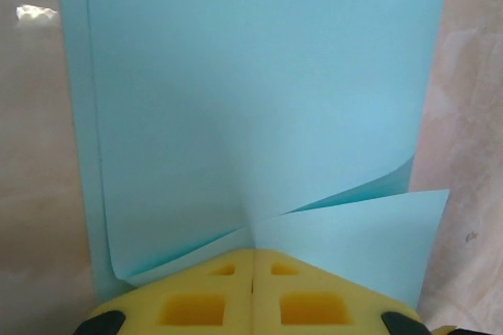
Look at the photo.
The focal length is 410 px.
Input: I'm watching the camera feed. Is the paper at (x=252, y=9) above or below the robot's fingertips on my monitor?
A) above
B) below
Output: A
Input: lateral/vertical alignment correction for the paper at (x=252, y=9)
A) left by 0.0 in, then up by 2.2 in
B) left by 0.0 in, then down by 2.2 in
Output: A
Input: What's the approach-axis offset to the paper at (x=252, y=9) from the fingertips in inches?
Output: 0.3 in
